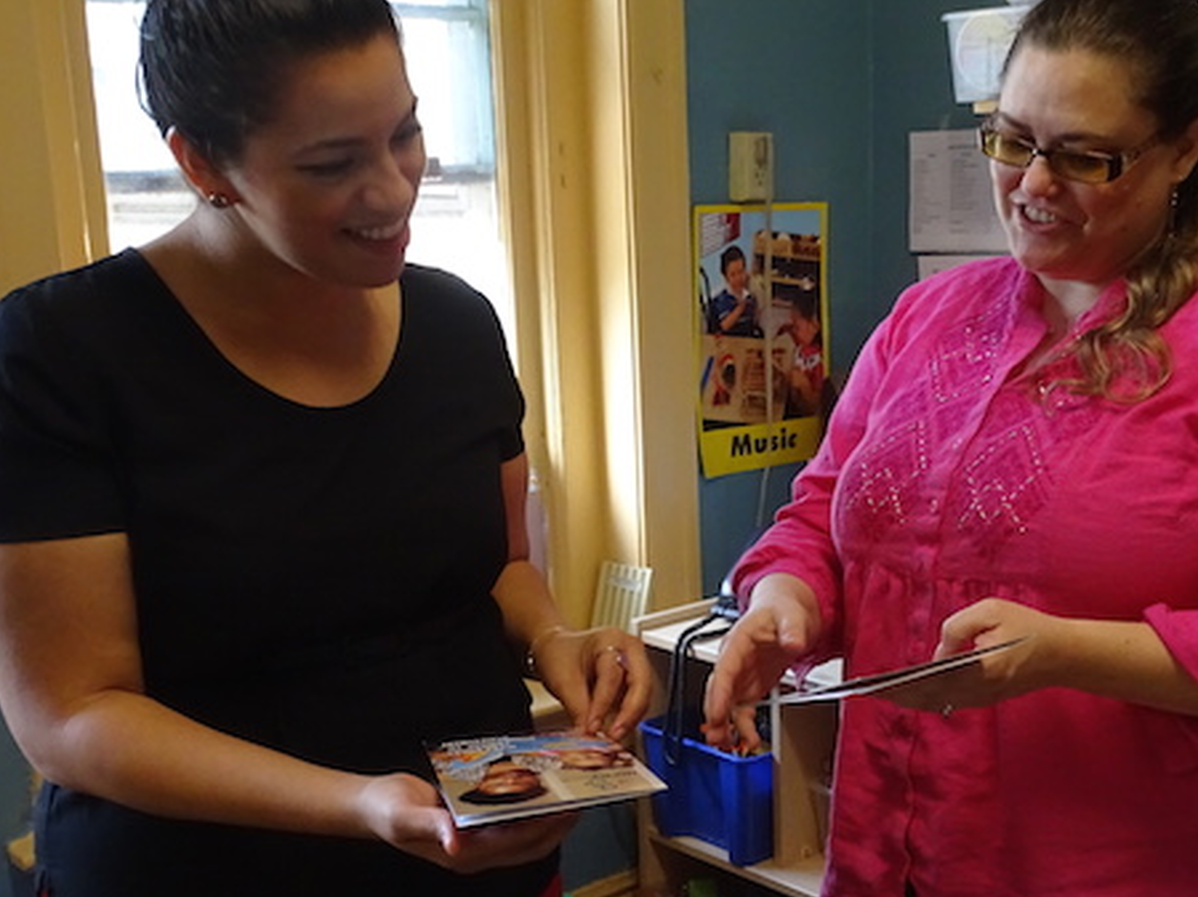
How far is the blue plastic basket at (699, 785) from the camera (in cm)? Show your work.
Edges: (645, 722), (771, 857)
Real size ≈ 28.8 cm
Apparent size = sqrt((771 - 645)^2 + (857 - 722)^2) = 185 px
Focal length ≈ 1600 px
Distance from the camera = focal length * real size / apparent size = 1600 * 28.8 / 185 = 249.1 cm
